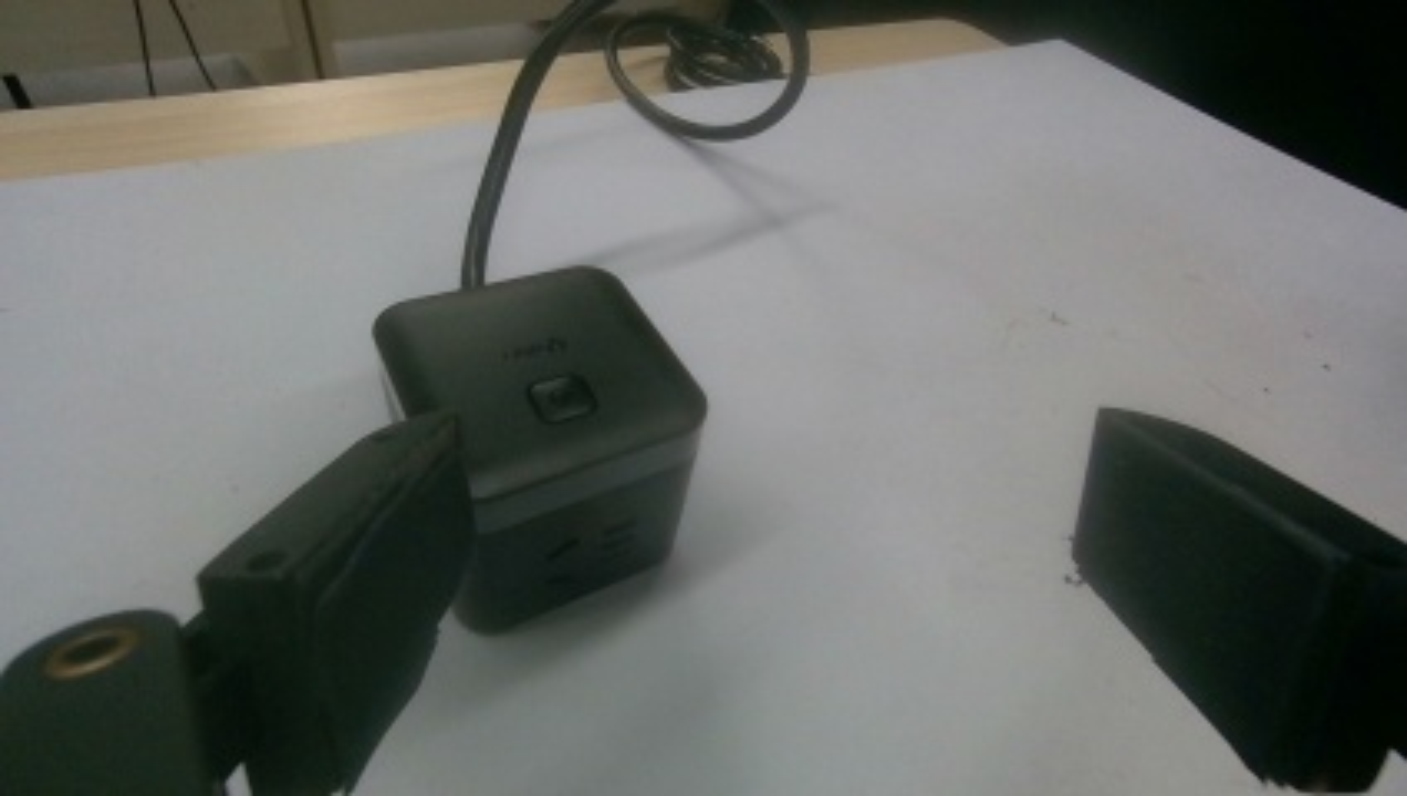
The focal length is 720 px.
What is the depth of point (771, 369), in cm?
25.3
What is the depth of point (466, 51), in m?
1.495
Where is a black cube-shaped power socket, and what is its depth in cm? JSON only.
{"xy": [535, 353], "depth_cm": 15.9}
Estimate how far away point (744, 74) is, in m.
0.427
